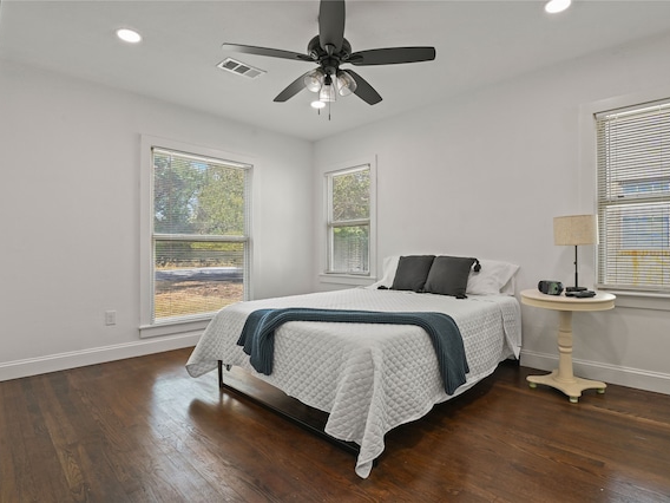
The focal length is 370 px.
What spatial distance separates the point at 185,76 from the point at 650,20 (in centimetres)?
368

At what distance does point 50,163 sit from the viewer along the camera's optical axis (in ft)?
11.0

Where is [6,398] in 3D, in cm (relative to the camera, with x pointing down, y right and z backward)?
(105, -234, -273)

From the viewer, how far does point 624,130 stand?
2.89m

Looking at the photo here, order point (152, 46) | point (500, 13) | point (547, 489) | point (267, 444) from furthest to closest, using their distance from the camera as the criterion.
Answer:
point (152, 46)
point (500, 13)
point (267, 444)
point (547, 489)

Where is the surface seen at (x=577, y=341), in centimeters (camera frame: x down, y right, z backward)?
(75, 202, -304)

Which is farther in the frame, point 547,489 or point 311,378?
point 311,378

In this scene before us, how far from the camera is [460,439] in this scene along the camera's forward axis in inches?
81.4

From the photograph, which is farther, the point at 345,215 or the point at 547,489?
the point at 345,215

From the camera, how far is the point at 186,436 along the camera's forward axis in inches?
84.4

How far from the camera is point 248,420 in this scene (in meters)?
2.34

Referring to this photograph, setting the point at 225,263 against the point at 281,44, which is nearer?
the point at 281,44

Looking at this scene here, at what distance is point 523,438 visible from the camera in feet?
6.76

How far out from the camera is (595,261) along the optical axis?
2.94m

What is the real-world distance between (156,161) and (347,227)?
2.42 metres

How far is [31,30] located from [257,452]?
328 centimetres

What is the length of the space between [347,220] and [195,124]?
7.14 feet

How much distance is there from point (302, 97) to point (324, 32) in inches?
72.7

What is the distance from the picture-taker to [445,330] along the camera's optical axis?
2.24 meters

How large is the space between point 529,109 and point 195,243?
3.72 metres

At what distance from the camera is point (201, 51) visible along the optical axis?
3.01 m

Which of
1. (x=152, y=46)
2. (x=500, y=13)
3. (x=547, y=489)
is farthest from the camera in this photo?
(x=152, y=46)

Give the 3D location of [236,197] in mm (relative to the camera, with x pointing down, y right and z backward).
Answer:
(-676, -1234, -4722)
